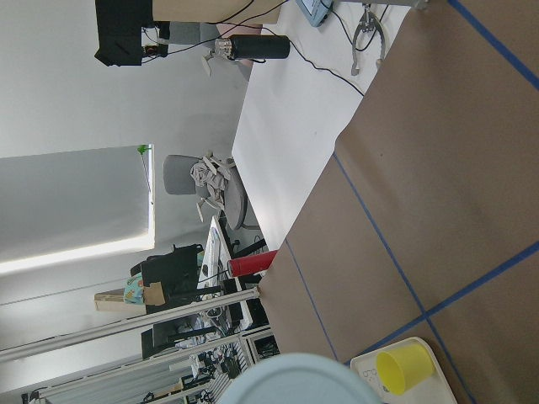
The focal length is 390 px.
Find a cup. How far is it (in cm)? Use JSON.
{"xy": [402, 366], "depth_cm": 66.3}
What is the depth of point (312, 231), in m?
1.055
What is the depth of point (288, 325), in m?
1.303
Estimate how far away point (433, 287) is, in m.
0.684
